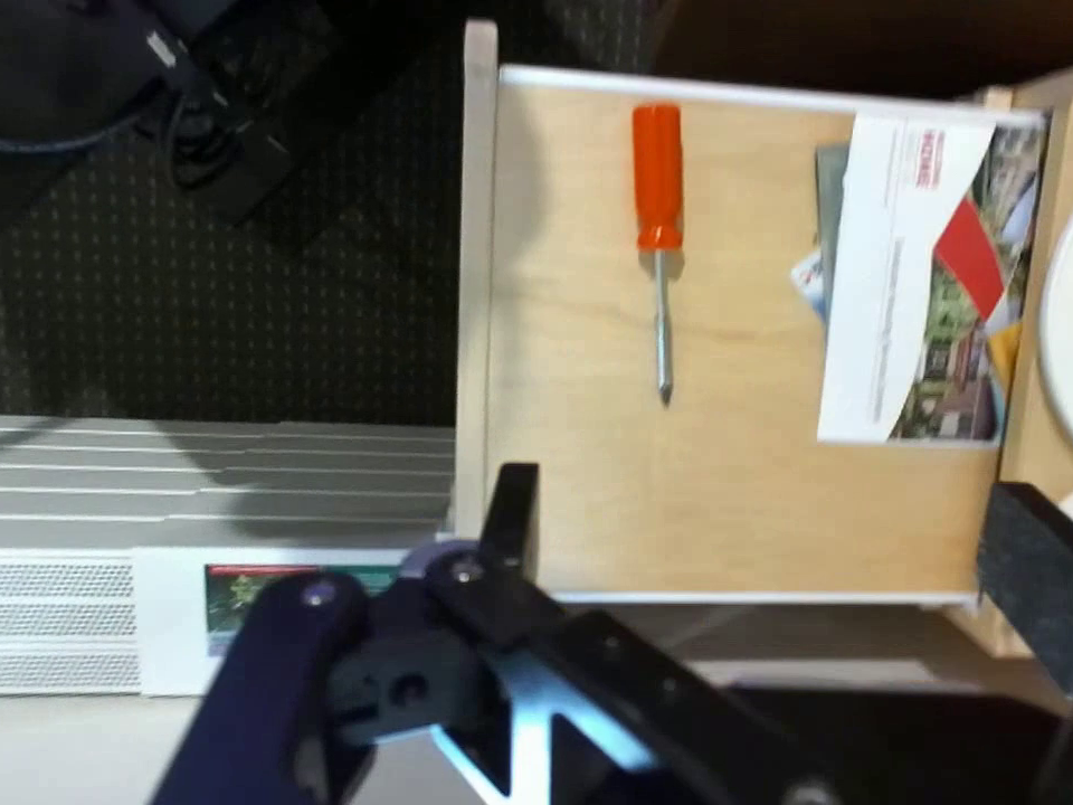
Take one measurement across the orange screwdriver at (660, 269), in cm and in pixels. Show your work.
Actual size ≈ 19.0 cm
Opposite edges: (655, 104), (665, 405)
Size in pixels = sqrt((665 - 655)^2 + (405 - 104)^2) = 301 px
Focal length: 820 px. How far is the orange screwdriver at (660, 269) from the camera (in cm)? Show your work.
Depth = focal length * actual size / size in pixels = 820 * 19.0 / 301 = 51.8 cm
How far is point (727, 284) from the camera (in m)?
0.539
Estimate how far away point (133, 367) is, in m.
1.189
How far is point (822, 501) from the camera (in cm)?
57.9
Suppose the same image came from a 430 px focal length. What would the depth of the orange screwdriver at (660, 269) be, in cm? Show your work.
Depth = focal length * actual size / size in pixels = 430 * 19.0 / 301 = 27.1 cm
